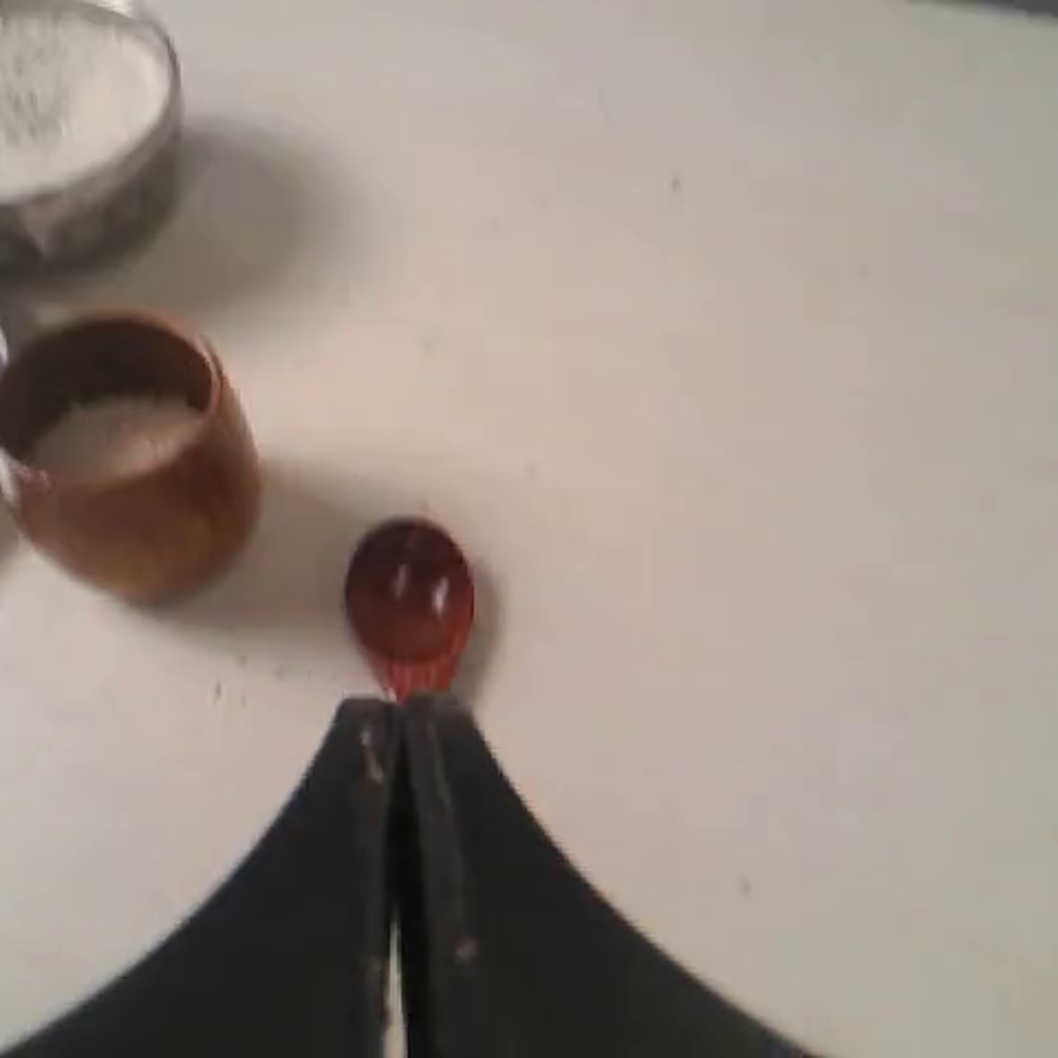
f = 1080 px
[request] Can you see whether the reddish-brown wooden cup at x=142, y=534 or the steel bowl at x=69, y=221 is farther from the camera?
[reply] That would be the steel bowl.
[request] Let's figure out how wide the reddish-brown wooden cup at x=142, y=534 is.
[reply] It's about 2.8 inches across.
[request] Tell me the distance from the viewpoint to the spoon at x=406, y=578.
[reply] Close to 13.5 inches.
